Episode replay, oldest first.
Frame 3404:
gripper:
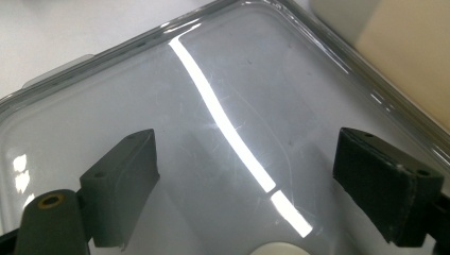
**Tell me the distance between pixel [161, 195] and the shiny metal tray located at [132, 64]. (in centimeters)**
8.1cm

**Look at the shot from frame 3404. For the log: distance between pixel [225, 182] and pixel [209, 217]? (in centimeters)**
1.7cm

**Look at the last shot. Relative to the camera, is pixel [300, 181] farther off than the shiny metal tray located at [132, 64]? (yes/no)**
no

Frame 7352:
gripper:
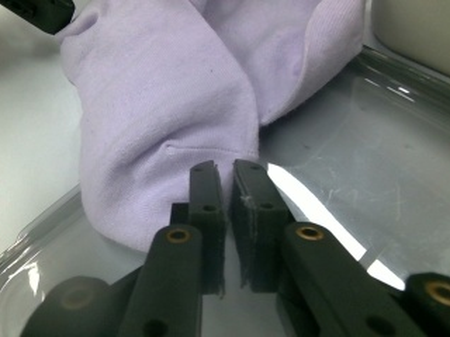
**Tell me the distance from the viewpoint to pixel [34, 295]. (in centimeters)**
11.7cm

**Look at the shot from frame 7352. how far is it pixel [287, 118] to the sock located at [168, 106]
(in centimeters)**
5.2cm

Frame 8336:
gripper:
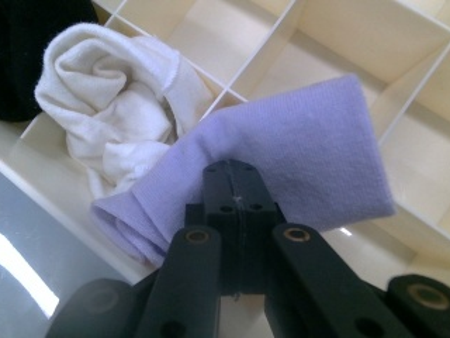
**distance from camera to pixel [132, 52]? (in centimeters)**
9.9cm

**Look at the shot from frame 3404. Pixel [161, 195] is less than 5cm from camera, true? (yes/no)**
no

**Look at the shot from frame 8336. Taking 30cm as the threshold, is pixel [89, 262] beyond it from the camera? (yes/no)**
no

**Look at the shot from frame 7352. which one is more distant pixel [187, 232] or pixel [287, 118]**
pixel [287, 118]

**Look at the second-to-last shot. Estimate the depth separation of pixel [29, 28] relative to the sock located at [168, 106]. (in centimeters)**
12.1cm

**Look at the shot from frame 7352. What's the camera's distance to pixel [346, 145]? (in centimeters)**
11.9cm

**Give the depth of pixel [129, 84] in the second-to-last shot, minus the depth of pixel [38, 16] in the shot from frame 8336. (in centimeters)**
4.0cm

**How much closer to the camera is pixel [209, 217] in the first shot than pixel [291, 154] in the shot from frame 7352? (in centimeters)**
2.2cm

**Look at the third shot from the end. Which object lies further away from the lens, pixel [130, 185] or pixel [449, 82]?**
pixel [449, 82]

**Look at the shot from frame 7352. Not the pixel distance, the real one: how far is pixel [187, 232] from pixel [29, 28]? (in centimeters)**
24.7cm

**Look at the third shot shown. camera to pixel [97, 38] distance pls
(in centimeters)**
9.9cm

